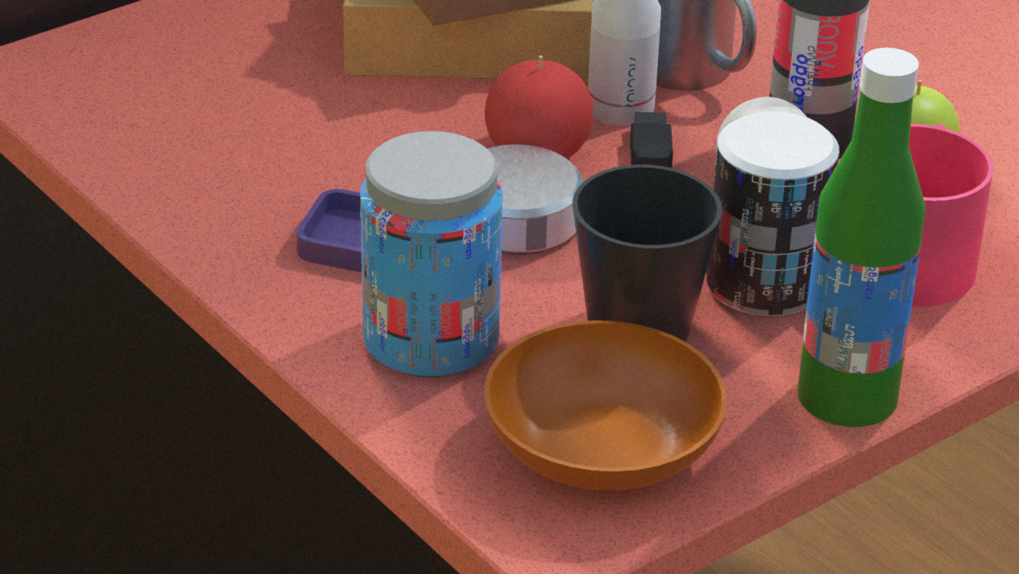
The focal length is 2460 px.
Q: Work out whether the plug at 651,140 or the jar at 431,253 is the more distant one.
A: the plug
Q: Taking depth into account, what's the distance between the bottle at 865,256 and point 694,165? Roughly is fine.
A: 0.3 meters
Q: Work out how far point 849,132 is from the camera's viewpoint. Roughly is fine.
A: 1.7 meters
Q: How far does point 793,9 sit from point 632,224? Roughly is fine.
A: 0.2 meters
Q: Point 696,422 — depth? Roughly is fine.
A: 1.4 meters
